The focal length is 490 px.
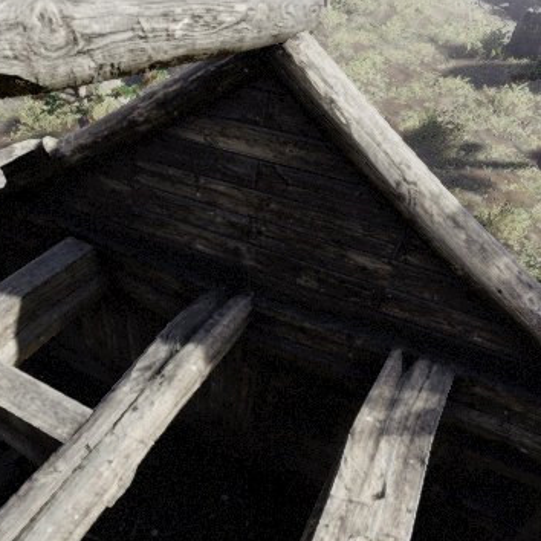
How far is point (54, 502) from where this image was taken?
323cm

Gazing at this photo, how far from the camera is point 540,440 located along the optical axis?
501 centimetres

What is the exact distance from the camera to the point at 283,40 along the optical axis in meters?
4.28

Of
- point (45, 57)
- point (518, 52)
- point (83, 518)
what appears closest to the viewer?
point (45, 57)

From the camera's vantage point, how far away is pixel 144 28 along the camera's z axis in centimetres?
263

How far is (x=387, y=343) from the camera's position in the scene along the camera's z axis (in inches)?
203

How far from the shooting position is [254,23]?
362cm

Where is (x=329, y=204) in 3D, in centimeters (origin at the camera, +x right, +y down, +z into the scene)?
(51, -59, 488)

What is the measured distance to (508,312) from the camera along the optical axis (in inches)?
178

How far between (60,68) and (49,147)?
148 inches

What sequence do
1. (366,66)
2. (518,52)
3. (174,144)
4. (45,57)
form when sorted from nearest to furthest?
(45,57) → (174,144) → (366,66) → (518,52)

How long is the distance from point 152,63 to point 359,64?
18.8 m

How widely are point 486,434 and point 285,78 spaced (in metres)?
3.96

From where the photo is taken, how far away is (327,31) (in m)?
23.0

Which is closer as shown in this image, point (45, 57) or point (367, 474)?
point (45, 57)

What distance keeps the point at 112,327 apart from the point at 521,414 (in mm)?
5379

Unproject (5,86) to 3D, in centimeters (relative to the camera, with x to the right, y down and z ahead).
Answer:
(-115, -78, 208)

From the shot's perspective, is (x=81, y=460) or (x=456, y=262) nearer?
(x=81, y=460)

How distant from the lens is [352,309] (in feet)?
17.3

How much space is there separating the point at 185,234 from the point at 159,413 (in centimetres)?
228

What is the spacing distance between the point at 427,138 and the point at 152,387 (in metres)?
15.0

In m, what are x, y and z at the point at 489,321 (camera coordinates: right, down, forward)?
(1.96, 0.51, 4.80)

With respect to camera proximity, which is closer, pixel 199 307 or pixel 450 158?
pixel 199 307
